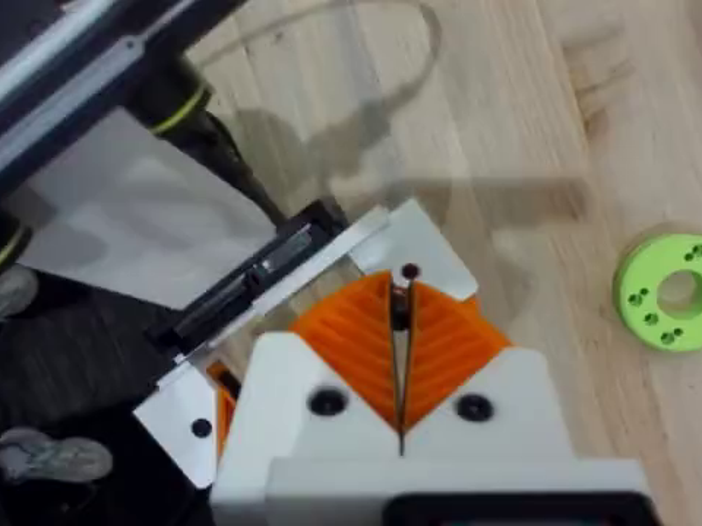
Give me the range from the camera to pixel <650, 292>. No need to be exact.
About 38 centimetres.
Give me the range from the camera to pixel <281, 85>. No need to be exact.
About 42 centimetres.
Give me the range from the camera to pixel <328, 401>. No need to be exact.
About 14 centimetres.
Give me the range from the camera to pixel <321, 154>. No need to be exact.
About 42 centimetres.
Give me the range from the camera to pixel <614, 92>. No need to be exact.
About 38 centimetres.
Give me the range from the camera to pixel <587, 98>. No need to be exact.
About 39 centimetres.
